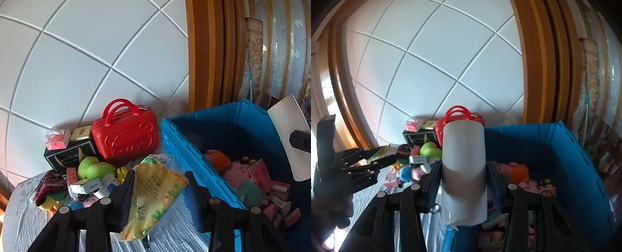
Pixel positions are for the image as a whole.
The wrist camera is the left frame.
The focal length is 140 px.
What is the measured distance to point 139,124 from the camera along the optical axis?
619 mm

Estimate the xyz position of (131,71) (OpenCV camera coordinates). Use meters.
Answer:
(-0.127, -0.292, 0.706)

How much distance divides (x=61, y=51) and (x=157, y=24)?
0.508 meters

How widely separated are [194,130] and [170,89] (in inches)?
17.81

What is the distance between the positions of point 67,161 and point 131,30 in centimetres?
73.2

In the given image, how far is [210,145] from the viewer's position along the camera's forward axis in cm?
56.8

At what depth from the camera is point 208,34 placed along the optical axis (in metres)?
0.667

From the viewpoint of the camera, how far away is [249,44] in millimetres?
858

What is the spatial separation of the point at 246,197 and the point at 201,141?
28.1 centimetres

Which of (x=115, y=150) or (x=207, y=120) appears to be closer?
(x=207, y=120)

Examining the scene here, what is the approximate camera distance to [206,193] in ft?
0.277

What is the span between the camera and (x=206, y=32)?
2.148 feet

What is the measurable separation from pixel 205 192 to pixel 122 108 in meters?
0.691

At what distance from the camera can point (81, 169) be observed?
1.828ft

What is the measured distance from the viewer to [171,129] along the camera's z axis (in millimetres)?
398

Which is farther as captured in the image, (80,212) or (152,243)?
(152,243)

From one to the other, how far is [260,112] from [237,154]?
0.841 feet

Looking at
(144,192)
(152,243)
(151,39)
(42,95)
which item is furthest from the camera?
(151,39)

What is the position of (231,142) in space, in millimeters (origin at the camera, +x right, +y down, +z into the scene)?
(378, 76, 629)

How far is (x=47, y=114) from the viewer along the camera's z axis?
0.573 m

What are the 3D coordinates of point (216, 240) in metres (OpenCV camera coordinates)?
(0.027, 0.051, 0.044)

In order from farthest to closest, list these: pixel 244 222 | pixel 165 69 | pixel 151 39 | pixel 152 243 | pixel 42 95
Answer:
1. pixel 165 69
2. pixel 151 39
3. pixel 42 95
4. pixel 152 243
5. pixel 244 222

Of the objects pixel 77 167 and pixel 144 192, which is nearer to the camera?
pixel 144 192
